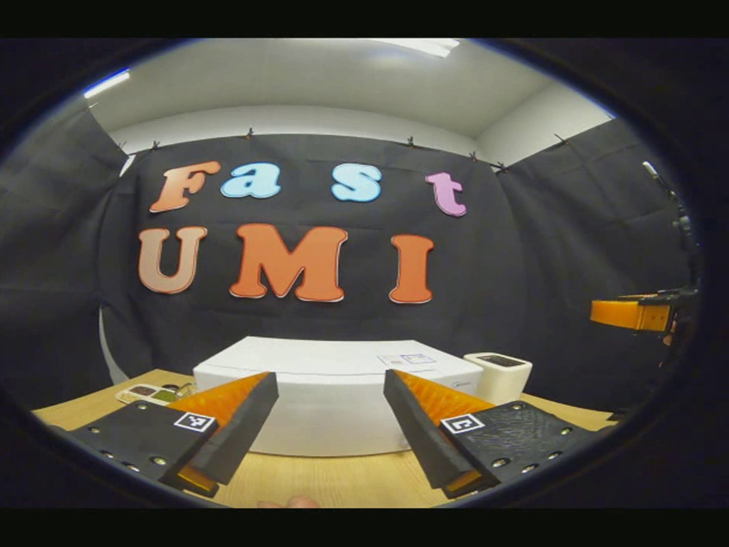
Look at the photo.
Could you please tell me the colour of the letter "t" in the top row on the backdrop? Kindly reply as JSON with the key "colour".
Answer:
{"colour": "pink-purple"}
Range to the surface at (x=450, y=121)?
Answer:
173 cm
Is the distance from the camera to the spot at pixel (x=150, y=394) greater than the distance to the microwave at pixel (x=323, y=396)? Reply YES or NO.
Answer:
YES
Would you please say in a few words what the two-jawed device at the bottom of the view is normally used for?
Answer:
Gripping and picking up objects
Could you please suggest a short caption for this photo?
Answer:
Gripper facing colourful letters on black cloth
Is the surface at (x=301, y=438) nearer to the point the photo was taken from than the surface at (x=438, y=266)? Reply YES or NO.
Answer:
YES
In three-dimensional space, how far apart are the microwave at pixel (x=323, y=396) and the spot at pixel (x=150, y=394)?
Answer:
56 cm
